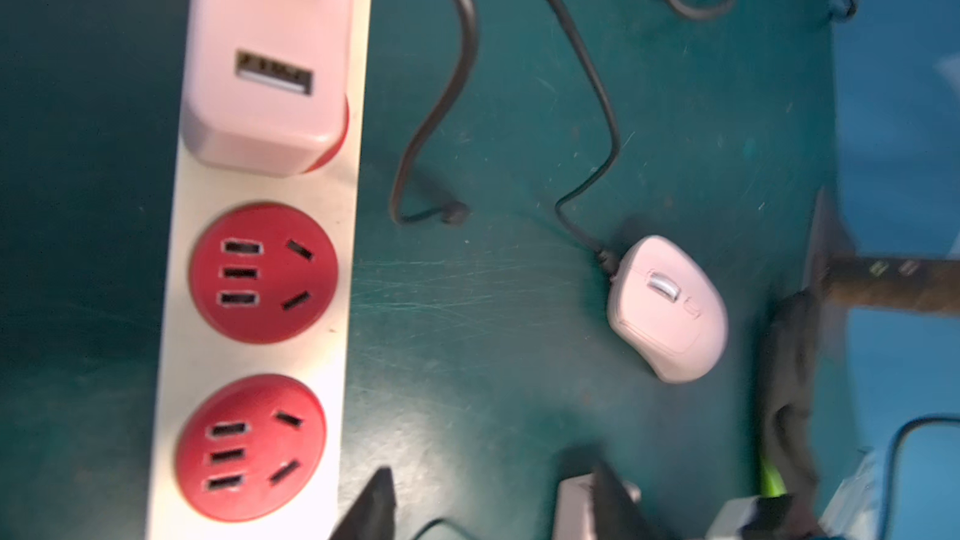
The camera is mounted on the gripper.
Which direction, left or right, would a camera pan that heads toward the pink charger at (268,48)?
Left.

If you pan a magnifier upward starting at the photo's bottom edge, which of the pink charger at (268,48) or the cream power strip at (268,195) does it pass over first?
The cream power strip.

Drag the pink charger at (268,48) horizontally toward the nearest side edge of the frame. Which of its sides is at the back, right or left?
Right.

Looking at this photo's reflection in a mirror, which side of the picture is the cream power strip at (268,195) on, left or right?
Right.

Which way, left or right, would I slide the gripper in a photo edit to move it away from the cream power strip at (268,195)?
Right.

